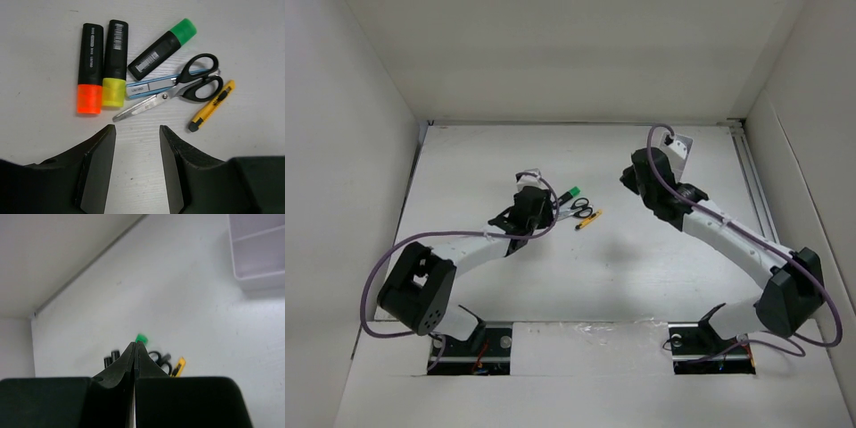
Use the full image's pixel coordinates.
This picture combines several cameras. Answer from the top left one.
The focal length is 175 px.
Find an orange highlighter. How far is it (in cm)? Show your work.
Pixel: (90, 69)
Endpoints: (88, 113), (91, 23)
Span in pixels = √((91 − 88)² + (113 − 23)²) = 90 px
Actual span ≈ 10.4 cm
Depth = focal length × actual span / span in pixels = 175 × 10.4 / 90 = 20.2 cm
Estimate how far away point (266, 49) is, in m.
0.28
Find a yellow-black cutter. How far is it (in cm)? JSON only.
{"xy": [212, 105], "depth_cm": 24.4}
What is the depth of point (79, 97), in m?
0.19
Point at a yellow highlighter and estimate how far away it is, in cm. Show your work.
Pixel: (115, 64)
Endpoints: (113, 107), (117, 20)
Span in pixels = √((117 − 113)² + (107 − 20)²) = 87 px
Actual span ≈ 10.6 cm
Depth = focal length × actual span / span in pixels = 175 × 10.6 / 87 = 21.3 cm
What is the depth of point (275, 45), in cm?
28.4
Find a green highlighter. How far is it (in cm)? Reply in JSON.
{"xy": [162, 49], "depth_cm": 21.8}
